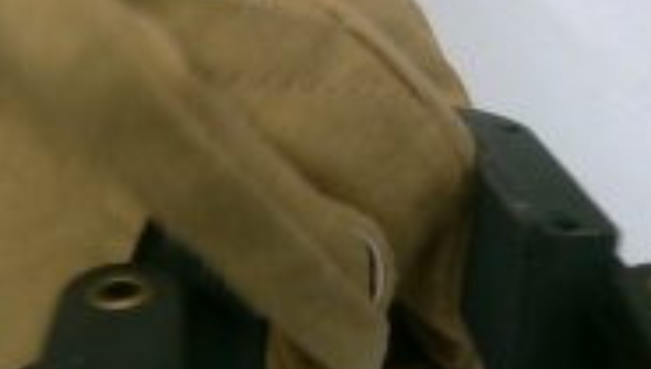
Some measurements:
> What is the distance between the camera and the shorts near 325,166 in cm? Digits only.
8.2
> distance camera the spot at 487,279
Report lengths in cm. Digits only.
8.3
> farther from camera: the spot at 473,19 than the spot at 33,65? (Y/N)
Y.
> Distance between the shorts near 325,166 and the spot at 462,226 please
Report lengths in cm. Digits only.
1.9
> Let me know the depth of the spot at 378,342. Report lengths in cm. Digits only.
8.3
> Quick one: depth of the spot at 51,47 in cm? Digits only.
6.9
